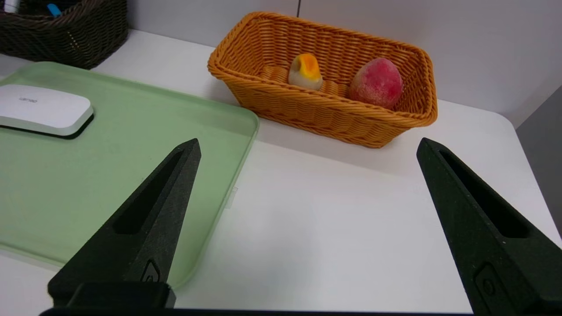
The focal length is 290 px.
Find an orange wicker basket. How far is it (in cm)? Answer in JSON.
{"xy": [272, 36], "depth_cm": 48.1}
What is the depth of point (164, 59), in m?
0.51
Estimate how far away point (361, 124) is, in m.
0.36
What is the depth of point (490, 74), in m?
0.46
